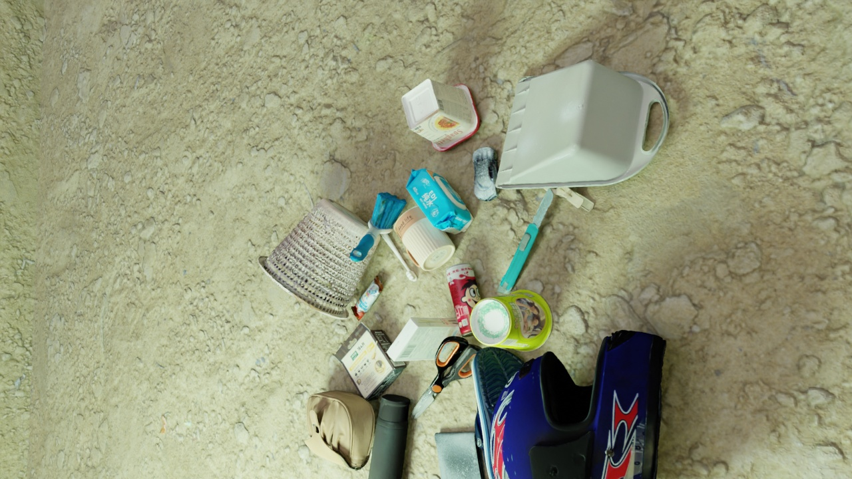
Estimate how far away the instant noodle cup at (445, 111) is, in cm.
119.0
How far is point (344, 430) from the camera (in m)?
1.228
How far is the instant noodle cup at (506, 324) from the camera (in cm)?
105.6
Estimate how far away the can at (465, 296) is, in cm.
115.2
